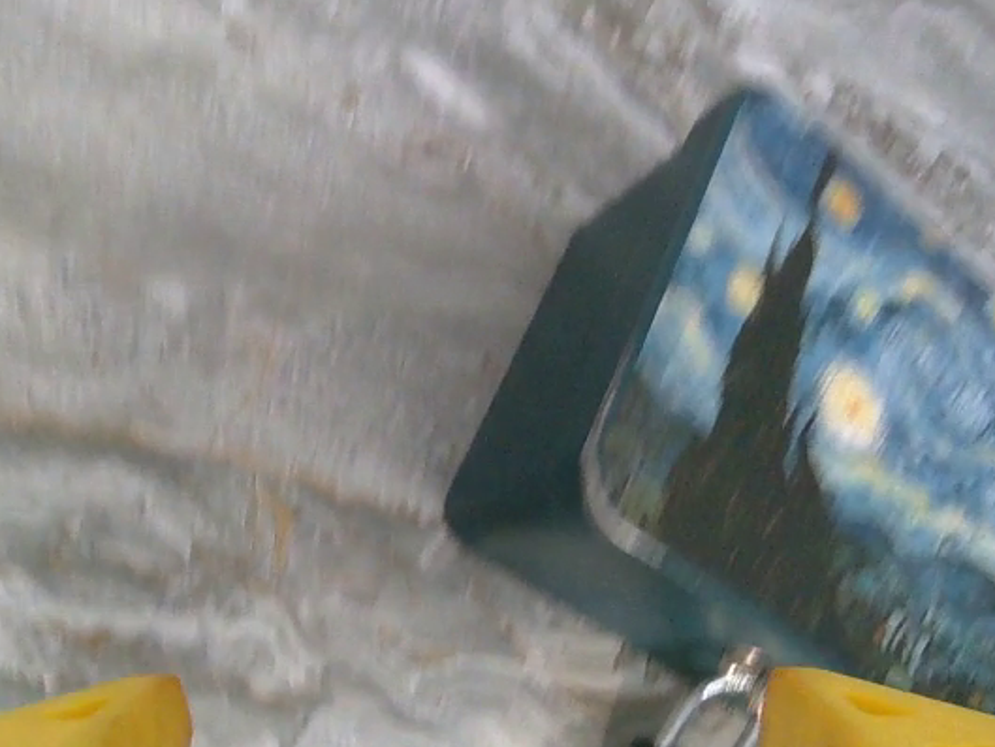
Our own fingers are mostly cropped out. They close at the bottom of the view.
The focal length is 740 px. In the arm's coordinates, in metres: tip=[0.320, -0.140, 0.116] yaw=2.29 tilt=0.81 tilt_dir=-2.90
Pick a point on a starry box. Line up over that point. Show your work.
Starry box: pixel (766, 428)
Going straight down, the gripper lands at: (292, 671)
Gap right in the image ~ 0.084 m
Gap up in the image ~ 0.053 m
Image right, in the arm's axes = (cos(yaw), sin(yaw)) = (cos(2.29), sin(2.29)) = (-0.659, 0.752)
Image up, in the arm's axes = (-sin(yaw), cos(yaw)) = (-0.752, -0.659)
Move = gap right * image right + gap up * image up = 0.084 * (-0.659, 0.752) + 0.053 * (-0.752, -0.659) = (-0.095, 0.028) m
New position = tip + move = (0.320, -0.140) + (-0.095, 0.028) = (0.225, -0.112) m
Length of the move = sqrt((-0.095)**2 + 0.028**2) = 0.099 m
Lined up before moving (within 0.02 m)? 0.099 >= 0.02, so no
